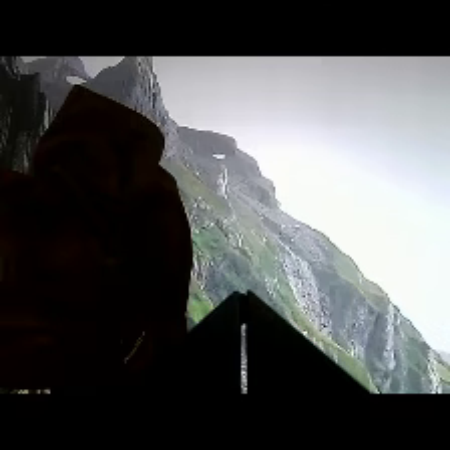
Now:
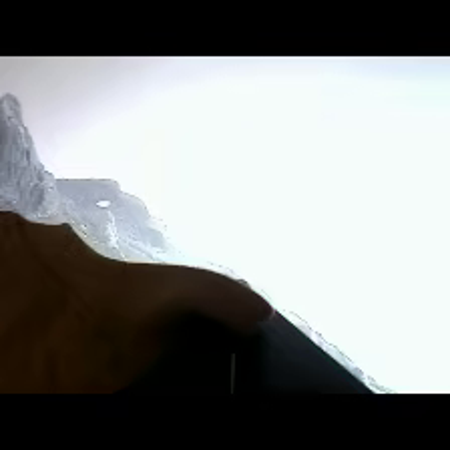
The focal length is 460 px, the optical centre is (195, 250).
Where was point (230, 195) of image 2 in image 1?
[339, 173]
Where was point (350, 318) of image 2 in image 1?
[435, 302]
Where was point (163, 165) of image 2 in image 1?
[282, 135]
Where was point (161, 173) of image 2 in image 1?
[279, 142]
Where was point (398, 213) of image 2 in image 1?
out of view
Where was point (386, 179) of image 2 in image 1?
out of view
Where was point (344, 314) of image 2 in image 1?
[430, 297]
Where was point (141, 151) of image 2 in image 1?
[263, 119]
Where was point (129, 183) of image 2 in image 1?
[248, 146]
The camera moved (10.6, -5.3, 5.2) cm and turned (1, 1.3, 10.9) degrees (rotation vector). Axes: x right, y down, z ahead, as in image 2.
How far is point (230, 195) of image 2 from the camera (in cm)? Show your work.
Same point in image 1: (339, 173)
Lens distortion: small
With the camera's turn undone = (339, 173) rotated by (-1, -1.3, -10.9) degrees = (311, 157)
Shift in x = 311 − 230 = 81 px
Pixels from centre = 311 − 195 = 116 px
Depth = (focal length × move right − pixels from centre × move ahead) ÷ shift = (460 × 10.6 − 116 × 5.2) ÷ 81 = (4876 − 603.2) ÷ 81 = 4272.8 ÷ 81 = 52.8 cm
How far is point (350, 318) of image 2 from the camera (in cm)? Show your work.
Same point in image 1: (435, 302)
Lens distortion: small
With the camera's turn undone = (435, 302) rotated by (-1, -1.3, -10.9) degrees = (428, 265)
Shift in x = 428 − 350 = 78 px
Pixels from centre = 428 − 195 = 233 px
Depth = (focal length × move right − pixels from centre × move ahead) ÷ shift = (460 × 10.6 − 233 × 5.2) ÷ 78 = (4876 − 1211.6) ÷ 78 = 3664.4 ÷ 78 = 47.0 cm
